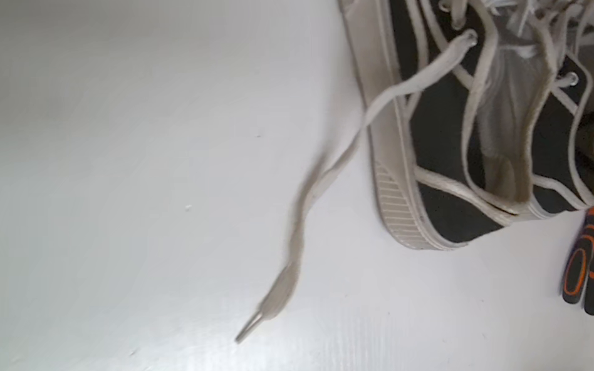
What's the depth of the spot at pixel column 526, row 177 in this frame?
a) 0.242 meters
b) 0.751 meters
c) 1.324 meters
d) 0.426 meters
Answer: a) 0.242 meters
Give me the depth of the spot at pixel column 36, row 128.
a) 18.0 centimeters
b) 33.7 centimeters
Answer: a) 18.0 centimeters
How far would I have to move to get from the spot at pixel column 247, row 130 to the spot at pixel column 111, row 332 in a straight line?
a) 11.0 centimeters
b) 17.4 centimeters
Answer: a) 11.0 centimeters
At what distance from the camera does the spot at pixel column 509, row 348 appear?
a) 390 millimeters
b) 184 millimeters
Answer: a) 390 millimeters
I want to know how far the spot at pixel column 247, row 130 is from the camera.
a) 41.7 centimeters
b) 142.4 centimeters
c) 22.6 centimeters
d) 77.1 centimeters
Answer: c) 22.6 centimeters
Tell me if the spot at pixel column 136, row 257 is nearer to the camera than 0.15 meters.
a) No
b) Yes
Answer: a) No
